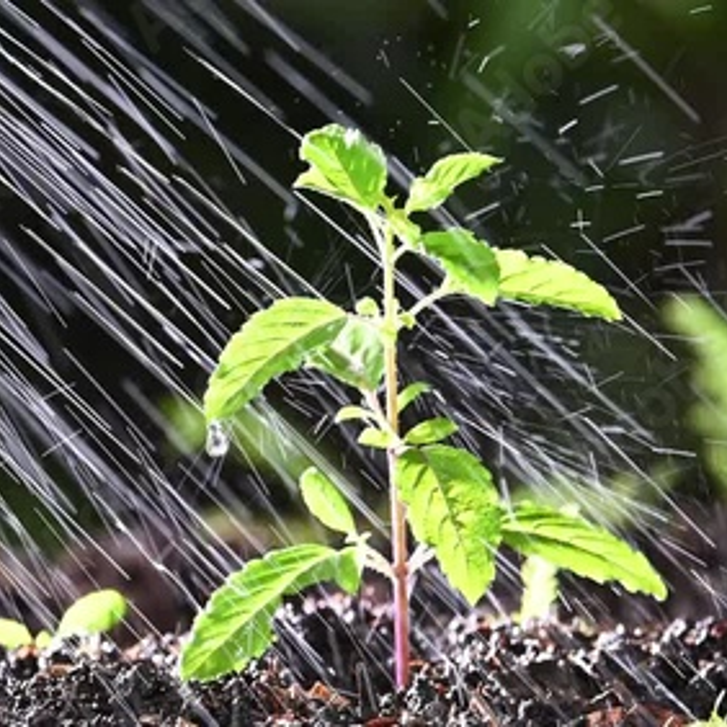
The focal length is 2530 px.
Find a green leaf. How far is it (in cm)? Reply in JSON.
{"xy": [259, 604], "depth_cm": 66.1}
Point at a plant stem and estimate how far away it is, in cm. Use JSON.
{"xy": [393, 478], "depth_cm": 66.2}
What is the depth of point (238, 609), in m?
0.658
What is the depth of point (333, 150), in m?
0.651
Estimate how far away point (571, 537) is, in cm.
67.2
